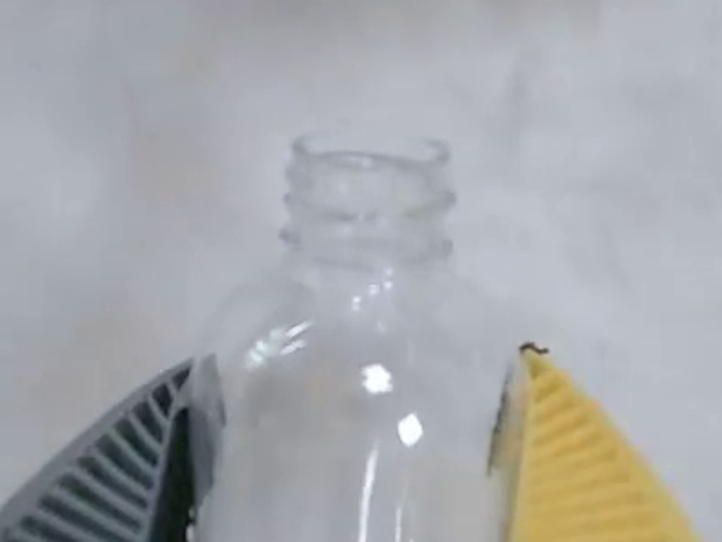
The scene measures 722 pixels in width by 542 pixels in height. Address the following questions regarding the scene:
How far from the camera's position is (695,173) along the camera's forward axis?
0.146m

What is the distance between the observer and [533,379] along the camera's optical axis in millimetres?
121

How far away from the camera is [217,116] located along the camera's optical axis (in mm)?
152

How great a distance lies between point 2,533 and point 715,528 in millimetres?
120

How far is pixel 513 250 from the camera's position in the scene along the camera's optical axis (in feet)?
0.492

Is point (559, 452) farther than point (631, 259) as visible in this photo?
No

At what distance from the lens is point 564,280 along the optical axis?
15.0cm

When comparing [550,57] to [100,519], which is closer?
[100,519]

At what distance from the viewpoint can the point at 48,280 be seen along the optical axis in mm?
157

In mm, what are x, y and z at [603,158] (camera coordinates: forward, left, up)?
(147, -42, 20)

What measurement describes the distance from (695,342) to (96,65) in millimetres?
119

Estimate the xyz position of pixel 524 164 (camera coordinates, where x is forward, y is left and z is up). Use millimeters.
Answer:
(148, -29, 19)

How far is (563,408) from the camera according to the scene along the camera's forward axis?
11.6cm

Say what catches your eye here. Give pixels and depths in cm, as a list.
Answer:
- open bottle (366, 509): 10.8 cm

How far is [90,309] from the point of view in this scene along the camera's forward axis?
6.19 inches

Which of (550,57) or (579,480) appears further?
(550,57)

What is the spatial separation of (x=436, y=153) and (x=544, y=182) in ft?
0.064

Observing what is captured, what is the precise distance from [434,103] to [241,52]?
37 millimetres
